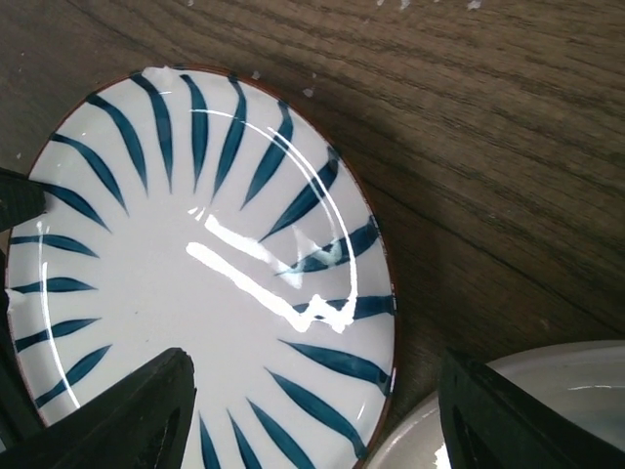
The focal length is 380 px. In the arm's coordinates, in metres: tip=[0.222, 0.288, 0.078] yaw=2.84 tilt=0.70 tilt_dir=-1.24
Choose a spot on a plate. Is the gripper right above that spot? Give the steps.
Plate: pixel (207, 229)
Going straight down, the gripper lands at: (375, 342)
Error right in the picture ≈ -0.076 m
Error up in the picture ≈ 0.045 m
Picture right, in the arm's axes = (cos(yaw), sin(yaw)) = (cos(2.84), sin(2.84)) = (-0.955, 0.297)
Picture up, in the arm's axes = (-sin(yaw), cos(yaw)) = (-0.297, -0.955)
Move = error right × picture right + error up × picture up = -0.076 × (-0.955, 0.297) + 0.045 × (-0.297, -0.955) = (0.059, -0.066) m
Target = tip + move = (0.222, 0.288) + (0.059, -0.066) = (0.281, 0.222) m
Distance to move = √(0.059² + (-0.066)²) = 0.089 m
Lined up (within 0.02 m)? 0.089 ≥ 0.02, so no
